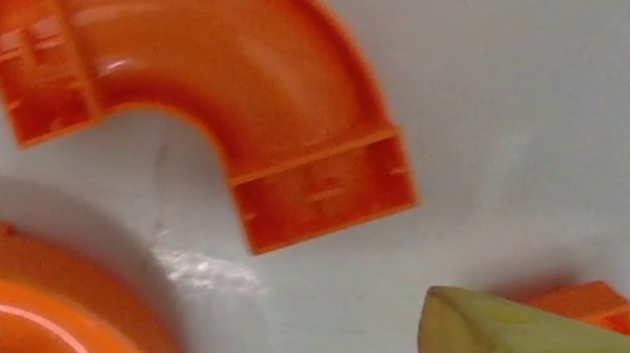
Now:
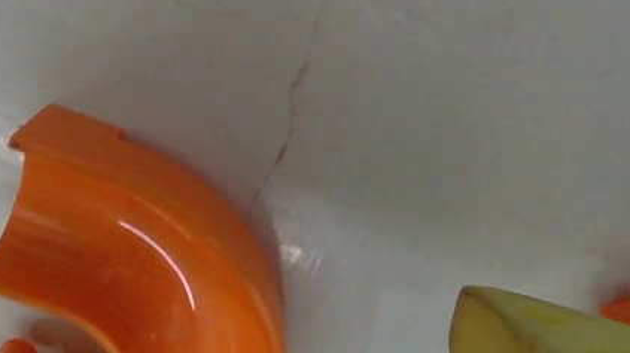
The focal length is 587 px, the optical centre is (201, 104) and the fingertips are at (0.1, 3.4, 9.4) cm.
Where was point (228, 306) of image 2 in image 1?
out of view
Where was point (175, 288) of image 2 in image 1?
out of view
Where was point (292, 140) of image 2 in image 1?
[166, 212]
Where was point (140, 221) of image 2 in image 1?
[39, 313]
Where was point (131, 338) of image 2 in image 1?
out of view
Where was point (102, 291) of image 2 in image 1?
out of view
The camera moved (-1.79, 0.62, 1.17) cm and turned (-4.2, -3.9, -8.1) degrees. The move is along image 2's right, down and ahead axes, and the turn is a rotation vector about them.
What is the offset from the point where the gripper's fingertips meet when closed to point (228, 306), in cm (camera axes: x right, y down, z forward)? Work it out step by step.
Same point in image 1: out of view, so can't triangulate
Estimated depth ≈ 10.4 cm
Right of the camera = (x - centre x) * depth / focal length = (228 - 201) * 10.4 / 587 = 0.5 cm
Down from the camera = (y - centre y) * depth / focal length = (306 - 104) * 10.4 / 587 = 3.6 cm
From the fingertips = (right, down, depth) - fingertips = (0.5, 3.6, 10.4) - (0.1, 3.4, 9.4) = (0.4, 0.2, 1.0) cm
Between the fingers? maybe
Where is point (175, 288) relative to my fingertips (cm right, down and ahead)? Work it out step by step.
Same point in image 1: out of view, so can't triangulate
Estimated depth ≈ 10.8 cm
Right of the camera = (x - centre x) * depth / focal length = (175 - 201) * 10.8 / 587 = -0.5 cm
Down from the camera = (y - centre y) * depth / focal length = (288 - 104) * 10.8 / 587 = 3.4 cm
From the fingertips = (right, down, depth) - fingertips = (-0.5, 3.4, 10.8) - (0.1, 3.4, 9.4) = (-0.6, 0.0, 1.4) cm
Between the fingers? maybe
